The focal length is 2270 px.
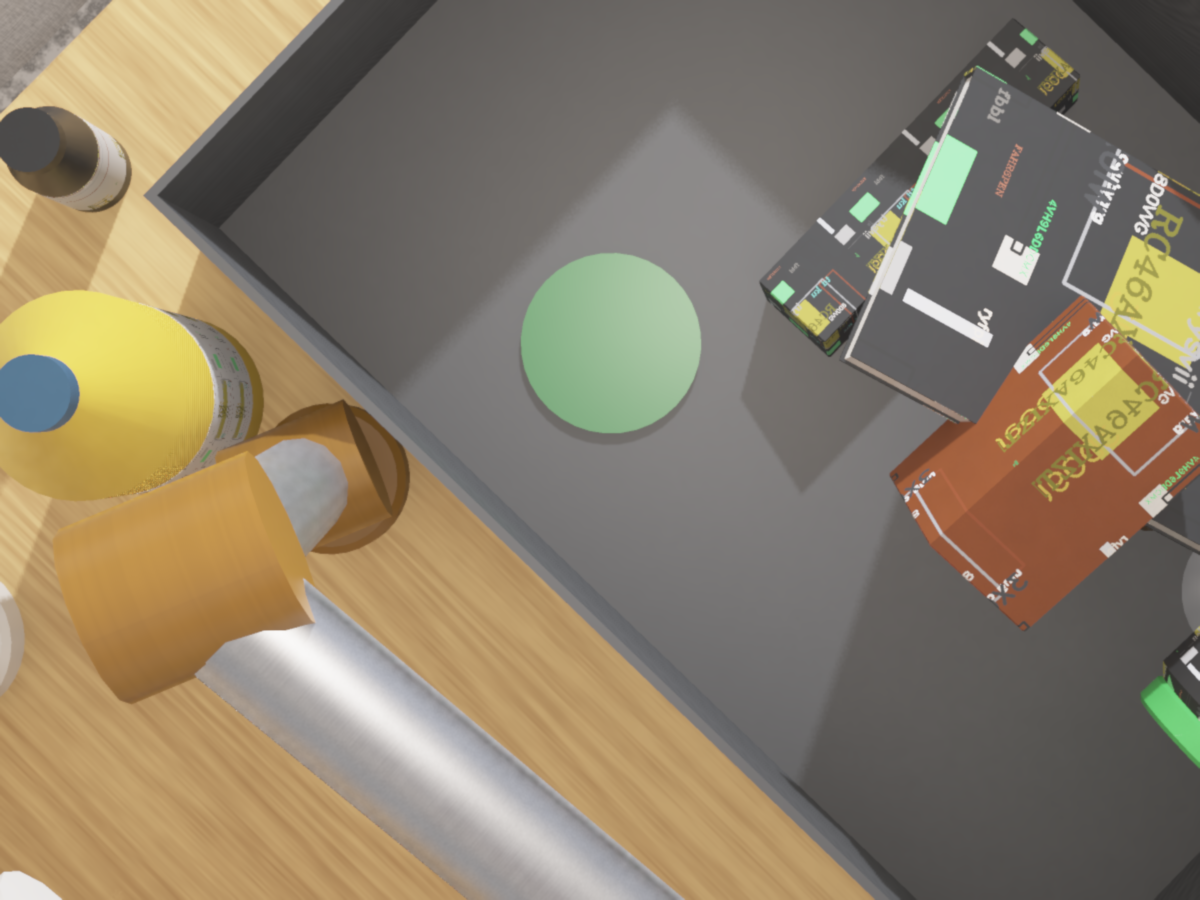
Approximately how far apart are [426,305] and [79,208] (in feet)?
0.599

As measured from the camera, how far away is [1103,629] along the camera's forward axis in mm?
1179

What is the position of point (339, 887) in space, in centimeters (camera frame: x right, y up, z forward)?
(-13.6, -22.8, 118.3)

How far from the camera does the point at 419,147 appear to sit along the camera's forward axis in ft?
3.857

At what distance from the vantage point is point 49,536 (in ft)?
3.872

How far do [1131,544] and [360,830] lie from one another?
0.427 metres

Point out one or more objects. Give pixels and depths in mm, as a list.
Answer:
- bottle [118, 396]: 911 mm
- coaster [611, 343]: 1173 mm

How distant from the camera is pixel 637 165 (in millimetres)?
1176

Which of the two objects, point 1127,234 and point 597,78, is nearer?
point 1127,234

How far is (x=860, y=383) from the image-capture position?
1.178m

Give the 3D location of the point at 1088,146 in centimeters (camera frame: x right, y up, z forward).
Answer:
(22.7, 14.1, 105.7)

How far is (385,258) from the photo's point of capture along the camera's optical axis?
1.176m

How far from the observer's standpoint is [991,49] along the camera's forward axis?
3.728ft

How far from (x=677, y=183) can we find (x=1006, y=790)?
35.8 cm

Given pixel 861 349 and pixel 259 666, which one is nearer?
pixel 259 666

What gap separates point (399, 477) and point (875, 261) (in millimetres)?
262

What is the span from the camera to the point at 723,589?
3.867 ft
